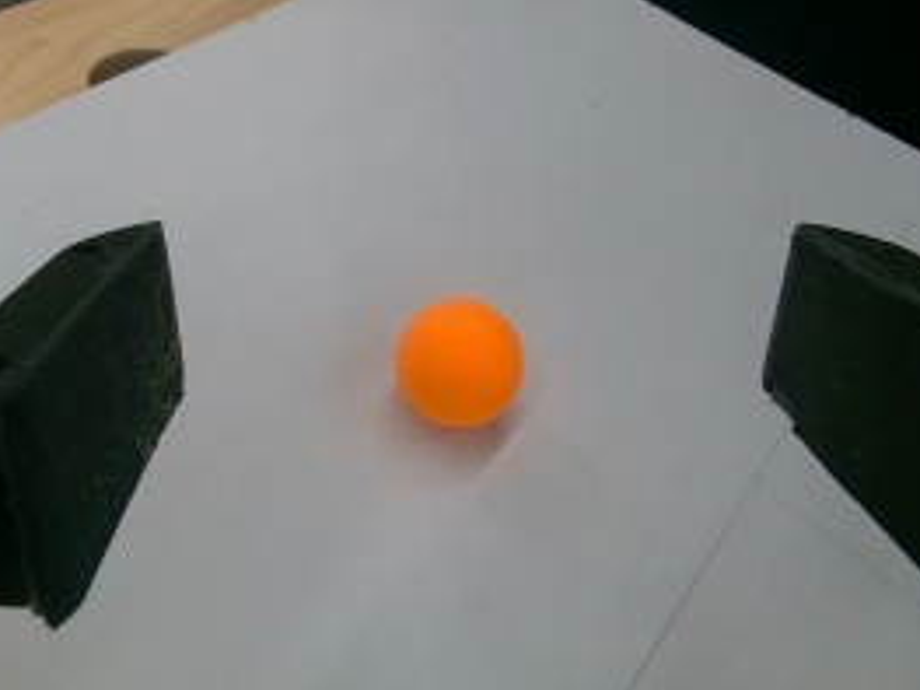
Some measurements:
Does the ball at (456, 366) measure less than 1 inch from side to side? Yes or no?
No.
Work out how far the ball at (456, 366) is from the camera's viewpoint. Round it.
Depth: 22 centimeters.
